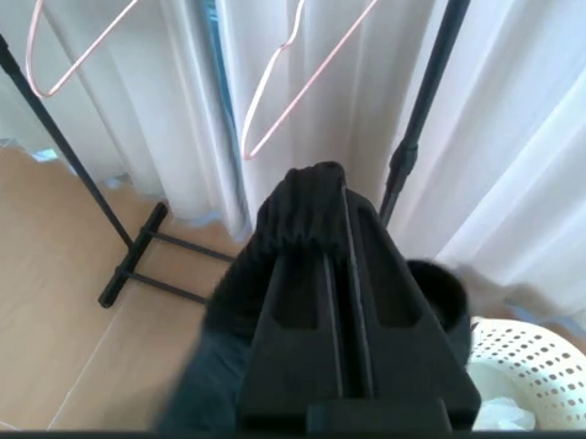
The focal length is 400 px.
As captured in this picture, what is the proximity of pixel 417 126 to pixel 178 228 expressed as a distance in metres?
1.12

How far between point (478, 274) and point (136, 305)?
1071mm

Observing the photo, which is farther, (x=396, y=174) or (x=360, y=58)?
(x=360, y=58)

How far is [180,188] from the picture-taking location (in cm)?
130.5

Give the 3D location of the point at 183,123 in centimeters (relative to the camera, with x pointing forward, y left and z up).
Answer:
(108.6, 29.3, 25.7)

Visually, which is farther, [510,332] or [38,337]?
[38,337]

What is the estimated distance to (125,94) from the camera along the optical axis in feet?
3.44

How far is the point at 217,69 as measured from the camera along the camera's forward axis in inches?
33.40

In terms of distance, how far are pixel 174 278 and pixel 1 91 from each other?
81.2 centimetres

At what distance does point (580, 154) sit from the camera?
718 mm

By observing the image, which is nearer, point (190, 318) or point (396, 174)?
point (396, 174)

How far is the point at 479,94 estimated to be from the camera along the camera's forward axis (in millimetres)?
733

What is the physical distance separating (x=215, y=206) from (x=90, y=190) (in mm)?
435

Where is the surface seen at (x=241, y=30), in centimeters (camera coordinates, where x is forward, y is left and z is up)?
(72.9, 9.3, 34.4)

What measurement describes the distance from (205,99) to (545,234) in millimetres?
820

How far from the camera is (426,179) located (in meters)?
0.99

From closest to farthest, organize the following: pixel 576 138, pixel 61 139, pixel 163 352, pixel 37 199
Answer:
pixel 576 138 < pixel 61 139 < pixel 163 352 < pixel 37 199

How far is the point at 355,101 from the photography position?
86.0 centimetres

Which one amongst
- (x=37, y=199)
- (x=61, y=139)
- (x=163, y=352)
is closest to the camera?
(x=61, y=139)

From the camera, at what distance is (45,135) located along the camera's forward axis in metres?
1.45

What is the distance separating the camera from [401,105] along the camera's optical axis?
0.73 meters

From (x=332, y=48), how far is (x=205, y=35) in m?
0.25

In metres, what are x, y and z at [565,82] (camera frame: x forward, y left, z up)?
(0.595, -0.414, 0.209)
